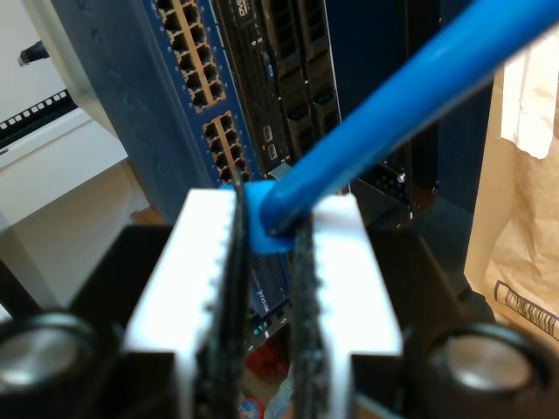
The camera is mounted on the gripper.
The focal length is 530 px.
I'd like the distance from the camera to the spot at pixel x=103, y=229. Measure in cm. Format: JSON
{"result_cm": 388}
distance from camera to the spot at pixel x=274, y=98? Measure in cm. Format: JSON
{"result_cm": 42}
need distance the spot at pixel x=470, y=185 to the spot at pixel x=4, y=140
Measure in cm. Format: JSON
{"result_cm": 85}
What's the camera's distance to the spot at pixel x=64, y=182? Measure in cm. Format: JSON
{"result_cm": 318}
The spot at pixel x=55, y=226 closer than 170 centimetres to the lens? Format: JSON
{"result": false}
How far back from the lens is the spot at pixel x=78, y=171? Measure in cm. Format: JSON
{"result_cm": 322}
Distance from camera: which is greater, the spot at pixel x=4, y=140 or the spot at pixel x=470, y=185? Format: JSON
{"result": "spot at pixel x=4, y=140"}
